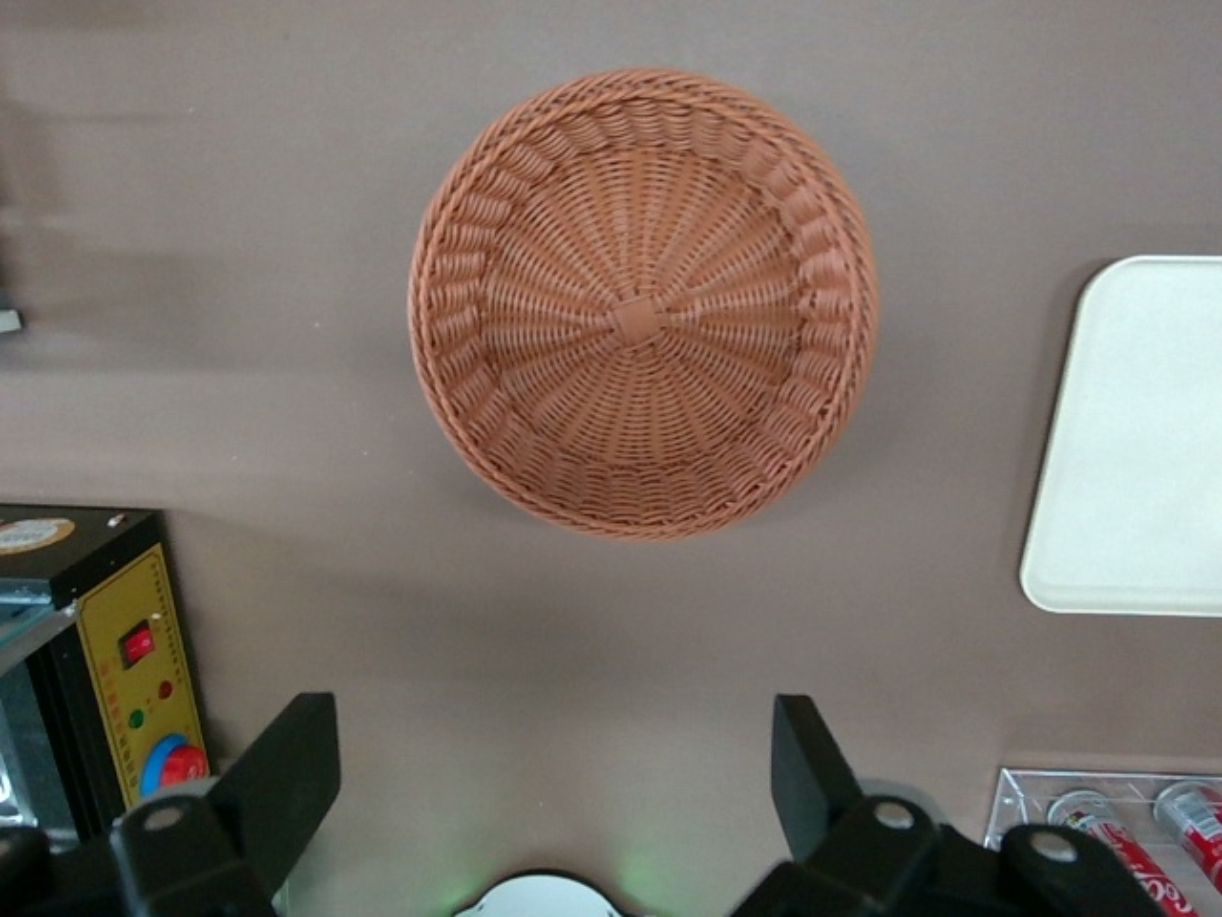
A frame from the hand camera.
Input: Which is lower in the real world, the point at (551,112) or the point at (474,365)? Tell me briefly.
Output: It's the point at (474,365).
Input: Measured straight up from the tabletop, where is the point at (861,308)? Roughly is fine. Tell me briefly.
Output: Its height is 55 millimetres.
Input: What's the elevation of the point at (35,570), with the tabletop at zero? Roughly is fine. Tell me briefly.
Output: It's 112 millimetres up.
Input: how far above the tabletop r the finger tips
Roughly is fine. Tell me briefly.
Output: The drop is 390 millimetres.
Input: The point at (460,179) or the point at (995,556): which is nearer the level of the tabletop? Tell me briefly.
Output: It's the point at (995,556).
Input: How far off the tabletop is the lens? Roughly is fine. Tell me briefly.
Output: It's 525 millimetres up.
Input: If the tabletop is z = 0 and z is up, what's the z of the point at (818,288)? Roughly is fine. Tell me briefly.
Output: It's 23 millimetres up.
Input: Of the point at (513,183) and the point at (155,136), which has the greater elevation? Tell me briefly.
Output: The point at (513,183) is higher.
